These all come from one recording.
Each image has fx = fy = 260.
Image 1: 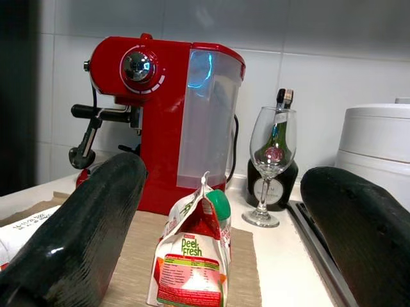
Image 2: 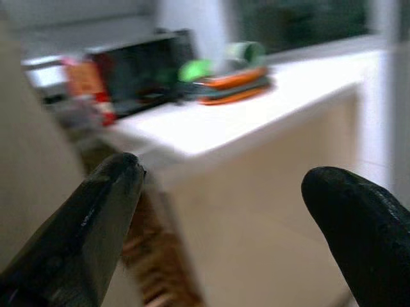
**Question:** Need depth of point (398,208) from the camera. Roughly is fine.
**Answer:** Approximately 7 centimeters.

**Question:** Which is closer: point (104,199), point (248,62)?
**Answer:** Looks like point (104,199).

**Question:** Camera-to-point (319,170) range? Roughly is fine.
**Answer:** Estimated at 9 centimeters.

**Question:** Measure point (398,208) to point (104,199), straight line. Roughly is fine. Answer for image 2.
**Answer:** Roughly 8 centimeters.

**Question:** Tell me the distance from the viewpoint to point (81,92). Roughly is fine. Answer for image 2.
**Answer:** It's about 85 centimeters away.

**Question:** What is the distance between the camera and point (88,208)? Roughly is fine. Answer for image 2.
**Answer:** I'd say 7 centimeters.

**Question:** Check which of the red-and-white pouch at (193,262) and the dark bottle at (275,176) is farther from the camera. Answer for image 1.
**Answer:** The farther one is the dark bottle.

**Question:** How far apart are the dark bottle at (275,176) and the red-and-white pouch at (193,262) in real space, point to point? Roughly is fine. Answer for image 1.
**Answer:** About 26 centimeters apart.

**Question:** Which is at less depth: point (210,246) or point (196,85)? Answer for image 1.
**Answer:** That would be point (210,246).

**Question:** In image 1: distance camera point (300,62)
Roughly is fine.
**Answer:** 56 centimeters, roughly.

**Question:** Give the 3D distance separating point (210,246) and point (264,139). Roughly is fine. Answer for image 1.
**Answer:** Just about 24 centimeters.

